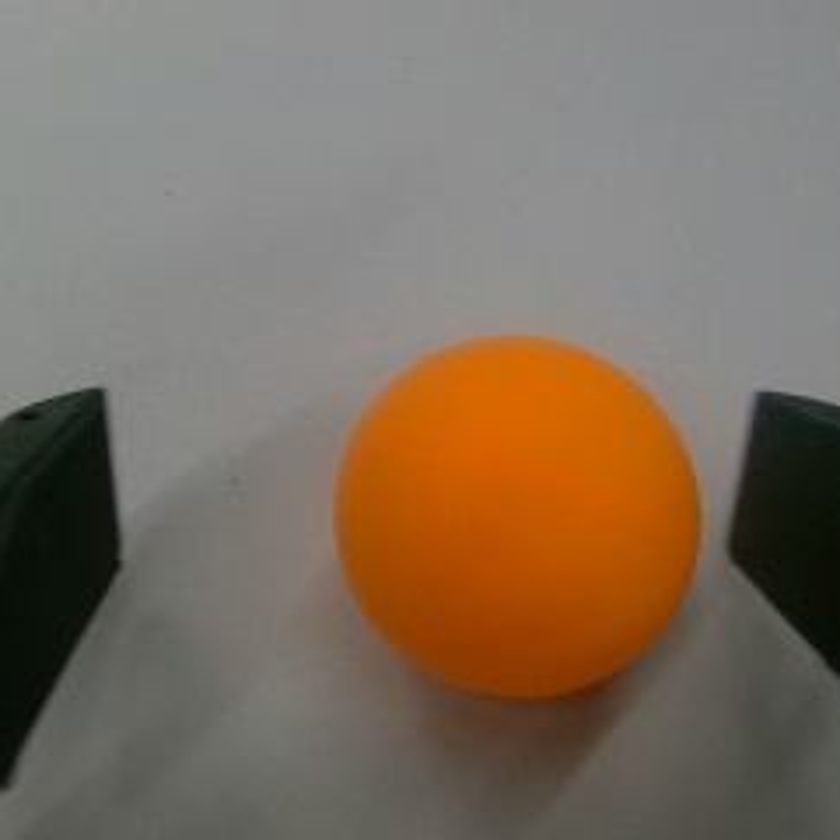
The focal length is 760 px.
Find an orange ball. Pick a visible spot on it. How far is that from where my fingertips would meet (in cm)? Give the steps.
Where the fingertips would meet: at (415, 463), depth ~ 11.2 cm
Orange ball: at (519, 519), depth ~ 7.3 cm
Ahead = object depth - fingertip depth = 7.3 - 11.2 = -3.9 cm
Right of the fingertips ~ 0.6 cm
Down from the fingertips ~ 0.3 cm
Total distance = sqrt(ahead**2 + right**2 + down**2) = sqrt((-3.9)**2 + 0.6**2 + 0.3**2) = 4.0 cm
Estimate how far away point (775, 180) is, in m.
0.142
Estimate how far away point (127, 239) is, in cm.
13.6
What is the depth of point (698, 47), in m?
0.163
